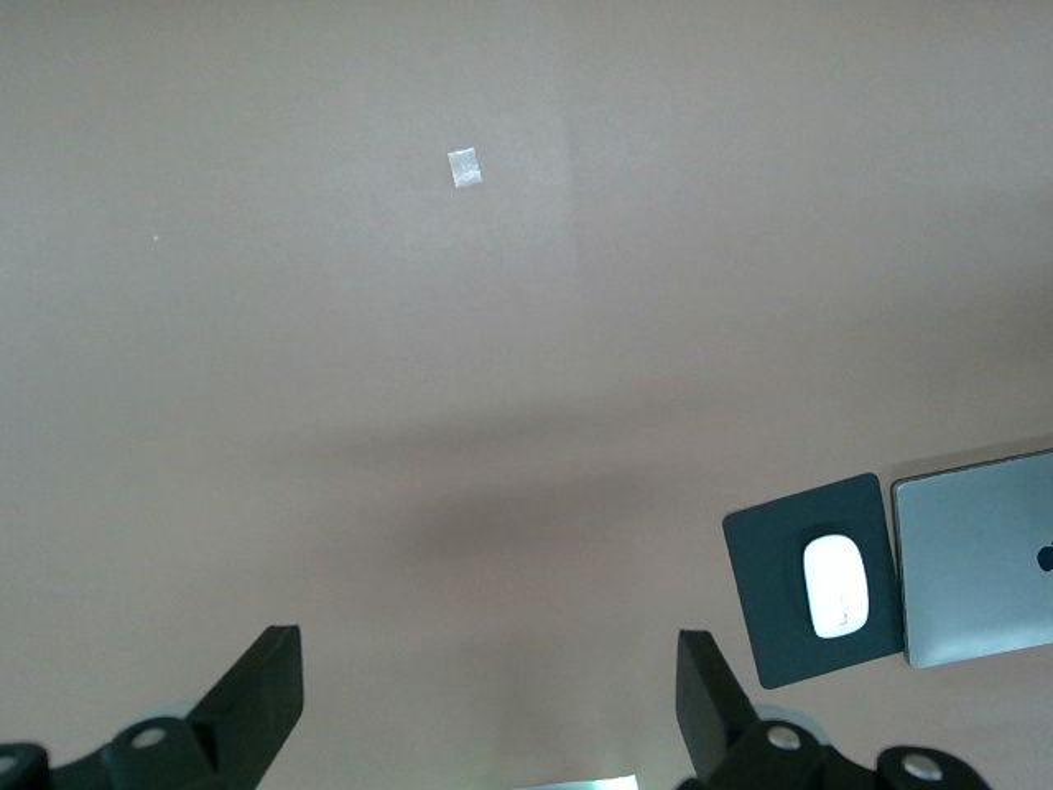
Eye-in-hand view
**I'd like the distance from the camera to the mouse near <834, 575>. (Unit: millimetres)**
~631 mm

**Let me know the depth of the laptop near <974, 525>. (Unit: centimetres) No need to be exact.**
~64 cm

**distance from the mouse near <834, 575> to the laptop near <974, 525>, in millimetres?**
~152 mm

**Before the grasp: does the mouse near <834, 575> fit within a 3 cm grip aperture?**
no

